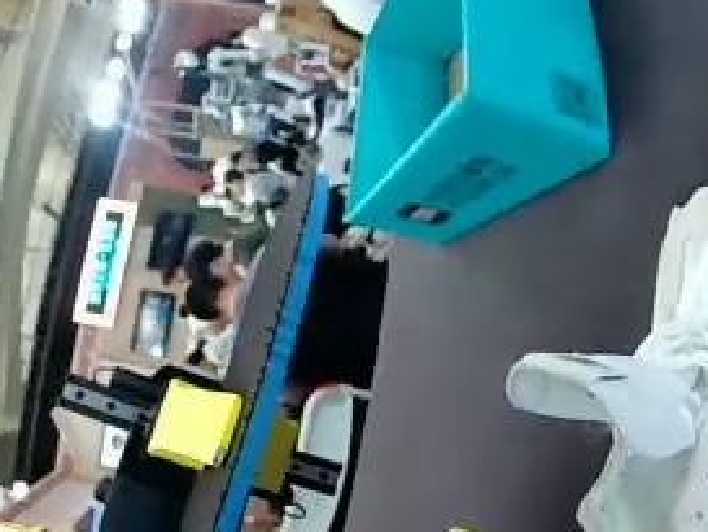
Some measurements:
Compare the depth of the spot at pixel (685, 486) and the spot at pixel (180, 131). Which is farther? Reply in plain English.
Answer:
The spot at pixel (180, 131) is the more distant one.
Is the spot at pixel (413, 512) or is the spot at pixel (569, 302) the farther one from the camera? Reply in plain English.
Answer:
My answer is the spot at pixel (413, 512).
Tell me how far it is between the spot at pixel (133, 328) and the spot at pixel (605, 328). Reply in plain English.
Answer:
Just about 672.1 centimeters.
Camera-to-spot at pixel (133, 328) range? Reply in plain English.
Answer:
That's 639.8 centimeters.
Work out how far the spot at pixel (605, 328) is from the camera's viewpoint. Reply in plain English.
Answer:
Somewhere near 39.6 centimeters.
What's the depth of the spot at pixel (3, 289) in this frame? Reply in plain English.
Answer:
Around 571.6 centimeters.
